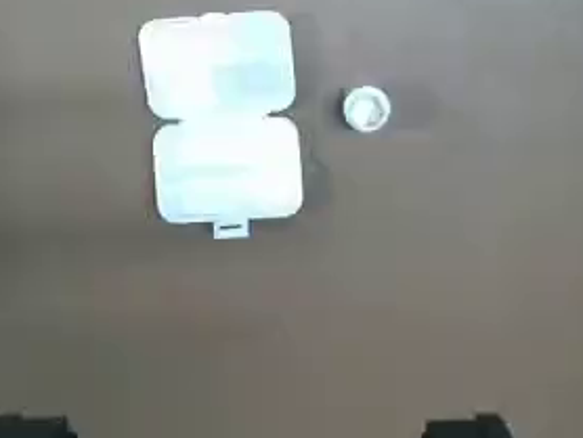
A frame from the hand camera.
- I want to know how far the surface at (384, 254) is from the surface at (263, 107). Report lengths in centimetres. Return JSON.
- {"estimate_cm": 15.3}
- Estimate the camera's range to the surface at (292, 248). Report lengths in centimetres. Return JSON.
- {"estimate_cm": 64.8}
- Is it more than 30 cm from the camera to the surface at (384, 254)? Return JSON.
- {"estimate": true}
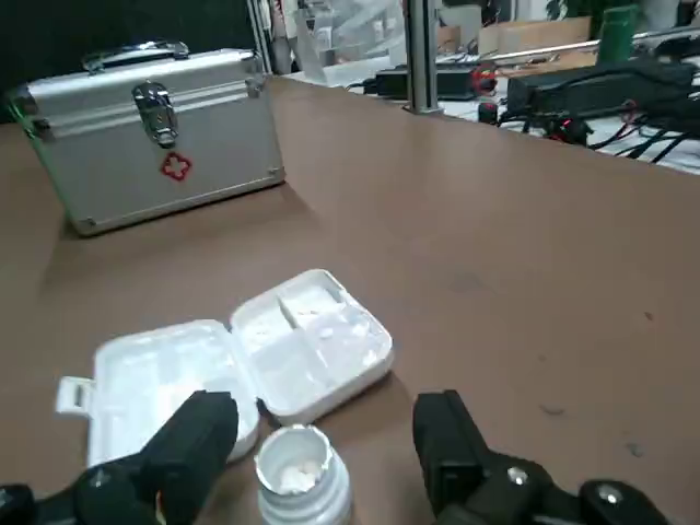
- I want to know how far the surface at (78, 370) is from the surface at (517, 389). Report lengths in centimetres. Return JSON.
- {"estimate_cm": 27.8}
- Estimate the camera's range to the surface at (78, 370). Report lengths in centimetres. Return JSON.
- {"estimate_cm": 28.1}
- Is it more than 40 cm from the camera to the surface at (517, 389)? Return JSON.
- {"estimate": false}
